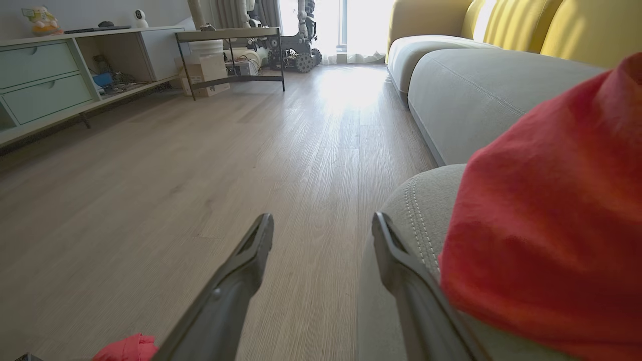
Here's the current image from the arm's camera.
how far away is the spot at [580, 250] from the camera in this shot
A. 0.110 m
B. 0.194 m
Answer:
A.
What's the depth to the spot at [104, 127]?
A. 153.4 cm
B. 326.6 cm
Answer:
A.
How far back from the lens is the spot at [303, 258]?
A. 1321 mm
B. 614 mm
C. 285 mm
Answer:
B.
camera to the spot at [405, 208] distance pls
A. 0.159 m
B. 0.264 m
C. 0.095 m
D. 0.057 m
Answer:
B.
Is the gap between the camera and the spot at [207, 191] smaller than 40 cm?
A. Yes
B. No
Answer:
B.
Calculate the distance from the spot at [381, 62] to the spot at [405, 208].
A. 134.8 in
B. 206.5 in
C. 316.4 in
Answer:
A.
